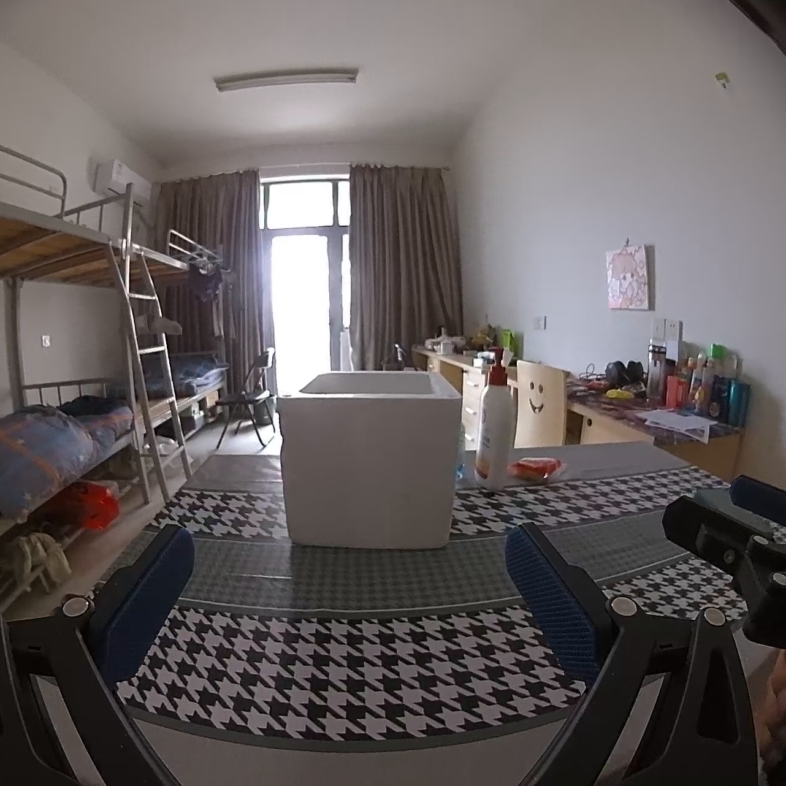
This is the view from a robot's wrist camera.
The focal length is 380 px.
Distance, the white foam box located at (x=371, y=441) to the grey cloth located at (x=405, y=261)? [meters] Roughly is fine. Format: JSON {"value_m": 3.8}
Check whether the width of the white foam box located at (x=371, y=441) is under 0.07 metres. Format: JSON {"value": false}
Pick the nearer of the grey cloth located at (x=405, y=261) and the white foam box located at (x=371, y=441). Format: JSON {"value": "white foam box"}
